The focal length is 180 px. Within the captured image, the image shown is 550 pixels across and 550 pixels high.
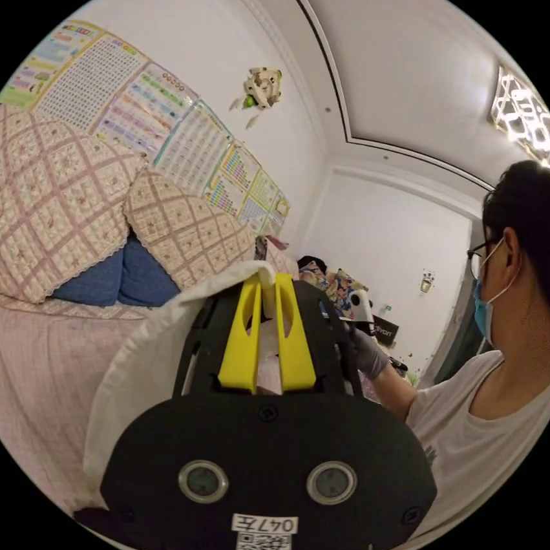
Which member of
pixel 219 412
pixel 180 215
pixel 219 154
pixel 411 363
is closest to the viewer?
pixel 219 412

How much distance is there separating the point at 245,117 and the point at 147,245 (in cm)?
148.9

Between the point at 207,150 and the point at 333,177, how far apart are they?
2.66 meters

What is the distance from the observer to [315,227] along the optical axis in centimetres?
307.7

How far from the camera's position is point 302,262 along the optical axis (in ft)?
9.64

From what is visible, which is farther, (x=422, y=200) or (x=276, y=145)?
(x=422, y=200)

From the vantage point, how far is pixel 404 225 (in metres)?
2.52

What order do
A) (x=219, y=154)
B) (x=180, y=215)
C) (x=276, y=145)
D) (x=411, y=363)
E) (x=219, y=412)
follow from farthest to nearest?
(x=411, y=363) > (x=276, y=145) > (x=219, y=154) > (x=180, y=215) > (x=219, y=412)

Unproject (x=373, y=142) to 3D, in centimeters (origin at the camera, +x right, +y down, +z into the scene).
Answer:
(159.3, -210.7, 220.9)

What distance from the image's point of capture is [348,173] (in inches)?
116.31

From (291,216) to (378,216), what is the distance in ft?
4.87

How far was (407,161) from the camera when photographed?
2.18m

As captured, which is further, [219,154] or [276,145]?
[276,145]

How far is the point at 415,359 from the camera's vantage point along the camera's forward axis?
2.21 metres

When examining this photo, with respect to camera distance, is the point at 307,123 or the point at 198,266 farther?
the point at 307,123

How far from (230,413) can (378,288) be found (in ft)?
9.86

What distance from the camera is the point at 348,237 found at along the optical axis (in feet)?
9.33

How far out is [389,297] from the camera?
249.7 cm

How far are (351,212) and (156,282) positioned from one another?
304.8 cm

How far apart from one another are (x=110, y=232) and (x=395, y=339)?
3.33m

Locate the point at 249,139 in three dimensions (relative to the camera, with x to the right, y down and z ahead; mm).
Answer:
(-236, -1309, 1470)

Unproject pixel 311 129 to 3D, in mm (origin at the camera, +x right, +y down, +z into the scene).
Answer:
(583, -2222, 2235)

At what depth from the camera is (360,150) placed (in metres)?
2.56
